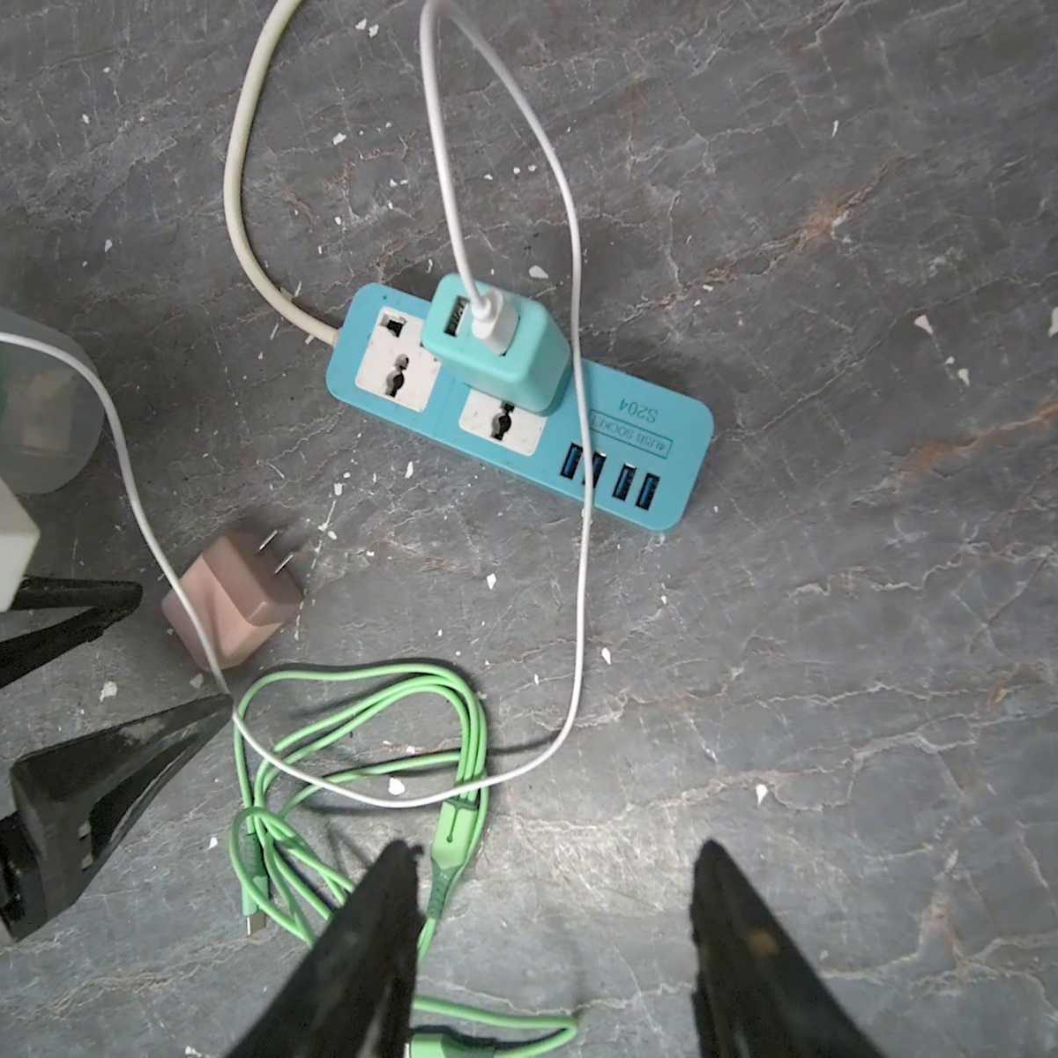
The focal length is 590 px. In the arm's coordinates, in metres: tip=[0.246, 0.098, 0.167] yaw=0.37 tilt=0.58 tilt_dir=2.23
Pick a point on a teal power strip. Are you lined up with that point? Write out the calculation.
Teal power strip: at (653, 428)
Where the gripper would land: (633, 693)
Error right in the picture ≈ 0.010 m
Error up in the picture ≈ 0.098 m
Picture right, in the arm's axes = (cos(yaw), sin(yaw)) = (cos(0.37), sin(0.37)) = (0.932, 0.362)
Picture up, in the arm's axes = (-sin(yaw), cos(yaw)) = (-0.362, 0.932)
Move = error right · picture right + error up · picture up = 0.010 · (0.932, 0.362) + 0.098 · (-0.362, 0.932) = (-0.026, 0.095) m
New position = tip + move = (0.246, 0.098) + (-0.026, 0.095) = (0.220, 0.193) m
Distance to move = √((-0.026)² + 0.095²) = 0.098 m
Lined up (within 0.02 m)? 0.098 ≥ 0.02, so no
